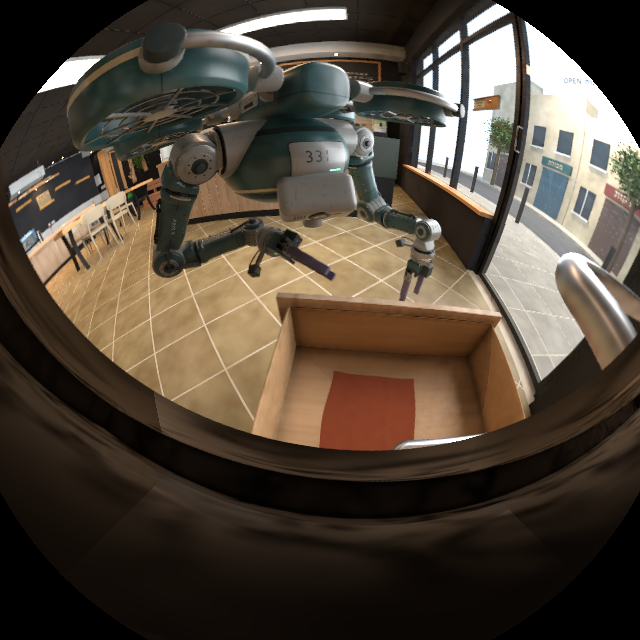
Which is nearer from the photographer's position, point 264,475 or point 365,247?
point 264,475

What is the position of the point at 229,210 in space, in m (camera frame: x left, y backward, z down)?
(1.000, -2.069, -1.211)

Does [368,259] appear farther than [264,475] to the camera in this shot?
Yes

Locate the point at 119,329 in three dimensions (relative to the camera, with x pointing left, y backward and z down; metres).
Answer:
(1.350, -1.034, 0.064)

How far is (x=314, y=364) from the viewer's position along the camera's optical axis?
52.3cm

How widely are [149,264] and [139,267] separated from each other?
14.1cm

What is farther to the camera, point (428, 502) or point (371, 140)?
point (371, 140)

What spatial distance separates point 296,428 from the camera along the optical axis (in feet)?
1.356

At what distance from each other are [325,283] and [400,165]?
3.598 meters

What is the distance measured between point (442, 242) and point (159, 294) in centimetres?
236.7

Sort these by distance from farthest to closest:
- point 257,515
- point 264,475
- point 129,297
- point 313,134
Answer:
point 129,297
point 313,134
point 264,475
point 257,515

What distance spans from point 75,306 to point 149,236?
140.2cm

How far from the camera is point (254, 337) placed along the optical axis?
0.989 m

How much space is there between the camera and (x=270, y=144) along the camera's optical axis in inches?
10.81

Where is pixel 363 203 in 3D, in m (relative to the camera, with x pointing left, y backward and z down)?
(-0.134, -0.602, -0.360)

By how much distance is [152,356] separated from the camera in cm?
90.1

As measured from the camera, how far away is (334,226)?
186.1 centimetres

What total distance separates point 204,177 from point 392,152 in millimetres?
2168

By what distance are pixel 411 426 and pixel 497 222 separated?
1474 millimetres

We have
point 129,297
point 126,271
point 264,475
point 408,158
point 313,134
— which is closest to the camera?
point 264,475

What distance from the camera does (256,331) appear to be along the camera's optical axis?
1.014m

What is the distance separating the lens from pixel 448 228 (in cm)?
166.7

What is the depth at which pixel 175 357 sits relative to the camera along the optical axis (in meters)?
0.903
